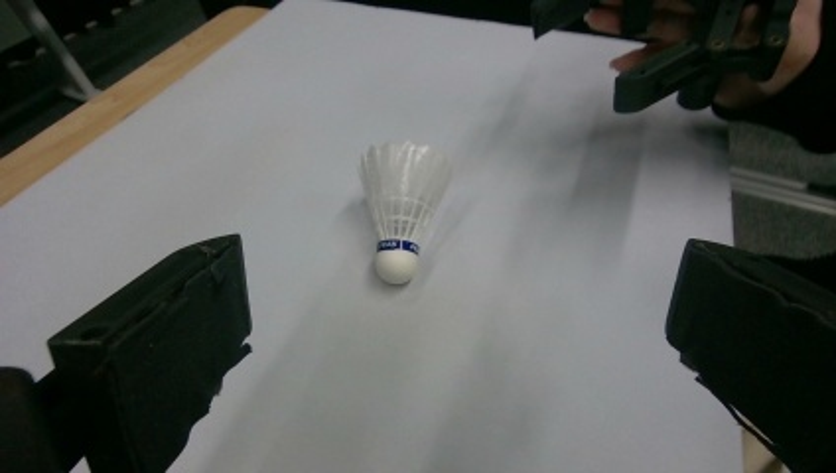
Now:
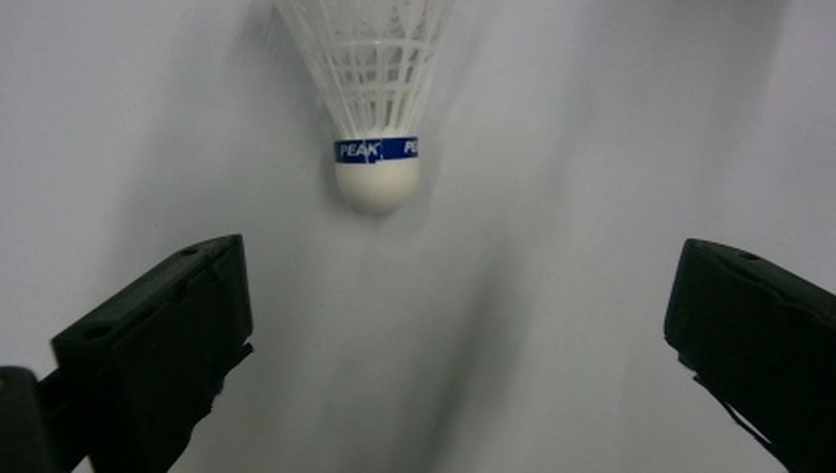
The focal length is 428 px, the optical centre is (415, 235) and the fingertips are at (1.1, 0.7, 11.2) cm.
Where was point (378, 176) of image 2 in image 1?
[396, 257]
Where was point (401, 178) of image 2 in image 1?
[407, 259]
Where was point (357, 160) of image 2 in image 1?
[387, 248]
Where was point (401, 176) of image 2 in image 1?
[407, 258]
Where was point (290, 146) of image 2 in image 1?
[355, 256]
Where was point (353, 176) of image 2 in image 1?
[384, 256]
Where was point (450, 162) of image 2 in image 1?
[439, 269]
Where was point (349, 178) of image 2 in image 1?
[381, 258]
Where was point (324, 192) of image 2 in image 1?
[367, 277]
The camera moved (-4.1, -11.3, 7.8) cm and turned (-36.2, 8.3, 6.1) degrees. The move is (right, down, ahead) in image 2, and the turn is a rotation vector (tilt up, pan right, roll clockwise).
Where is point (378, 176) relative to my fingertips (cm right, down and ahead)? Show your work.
In image 1: (396, 257)
Lens distortion: small
Corrected for the turn = (396, 257) rotated by (36.2, -8.3, -6.1) degrees = (307, -42)
Shift in y = -42 - 176 = -218 px
Pixels from centre = -42 - 235 = -277 px
Depth = (focal length * move down - pixels from centre * move ahead) / shift = (428 * (-11.3) - (-277) * 7.8) / (-218) = (-4836.4 - (-2160.6)) / (-218) = -2675.8 / (-218) = 12.3 cm
Right of the camera = (x - centre x) * depth / focal length = (378 - 415) * 12.3 / 428 = -1.1 cm
Down from the camera = (y - centre y) * depth / focal length = (176 - 235) * 12.3 / 428 = -1.7 cm
From the fingertips = (right, down, depth) - fingertips = (-1.1, -1.7, 12.3) - (1.1, 0.7, 11.2) = (-2.2, -2.4, 1.1) cm
If I closed now, would that point be between the fingertips? no
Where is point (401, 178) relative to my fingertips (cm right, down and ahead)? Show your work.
In image 1: (407, 259)
Lens distortion: small
Corrected for the turn = (407, 259) rotated by (36.2, -8.3, -6.1) degrees = (321, -40)
Shift in y = -40 - 178 = -218 px
Pixels from centre = -40 - 235 = -275 px
Depth = (focal length * move down - pixels from centre * move ahead) / shift = (428 * (-11.3) - (-275) * 7.8) / (-218) = (-4836.4 - (-2145)) / (-218) = -2691.4 / (-218) = 12.3 cm
Right of the camera = (x - centre x) * depth / focal length = (401 - 415) * 12.3 / 428 = -0.4 cm
Down from the camera = (y - centre y) * depth / focal length = (178 - 235) * 12.3 / 428 = -1.6 cm
From the fingertips = (right, down, depth) - fingertips = (-0.4, -1.6, 12.3) - (1.1, 0.7, 11.2) = (-1.5, -2.3, 1.1) cm
If I closed now, would that point be between the fingertips? no
